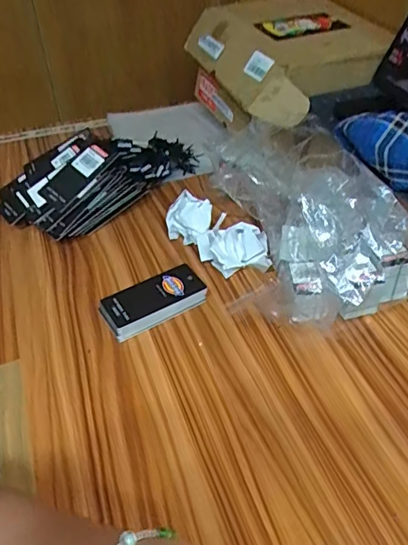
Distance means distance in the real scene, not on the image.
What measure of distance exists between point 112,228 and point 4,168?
33.2 centimetres

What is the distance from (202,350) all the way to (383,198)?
0.226 meters

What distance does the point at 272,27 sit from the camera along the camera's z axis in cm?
74.9

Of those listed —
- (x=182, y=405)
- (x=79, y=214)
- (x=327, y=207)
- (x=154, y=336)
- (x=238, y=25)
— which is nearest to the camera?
(x=327, y=207)

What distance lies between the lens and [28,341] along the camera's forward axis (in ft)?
1.689

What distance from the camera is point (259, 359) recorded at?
0.489 meters

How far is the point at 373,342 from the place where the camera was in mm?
504

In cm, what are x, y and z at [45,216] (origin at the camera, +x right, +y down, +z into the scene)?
(-20.3, -7.2, 62.6)

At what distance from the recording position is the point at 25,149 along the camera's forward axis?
0.862 metres

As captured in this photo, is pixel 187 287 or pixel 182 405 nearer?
pixel 182 405

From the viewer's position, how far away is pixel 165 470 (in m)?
0.404

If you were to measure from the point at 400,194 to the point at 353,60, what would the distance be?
0.853 ft

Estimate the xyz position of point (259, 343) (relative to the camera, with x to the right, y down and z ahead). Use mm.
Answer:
(57, 73, 503)

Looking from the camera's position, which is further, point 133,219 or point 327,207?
point 133,219

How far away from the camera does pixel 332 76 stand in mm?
659

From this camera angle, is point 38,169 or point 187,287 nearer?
point 187,287

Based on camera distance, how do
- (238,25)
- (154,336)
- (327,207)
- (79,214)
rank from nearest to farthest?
(327,207), (154,336), (79,214), (238,25)

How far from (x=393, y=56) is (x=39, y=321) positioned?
55.3 centimetres

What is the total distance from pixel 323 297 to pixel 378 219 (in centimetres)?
13.6

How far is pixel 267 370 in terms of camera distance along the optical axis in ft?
1.565

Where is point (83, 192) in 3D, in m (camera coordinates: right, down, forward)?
(-0.154, -0.102, 0.629)

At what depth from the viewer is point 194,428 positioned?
16.95 inches

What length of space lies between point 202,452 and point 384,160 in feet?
1.074
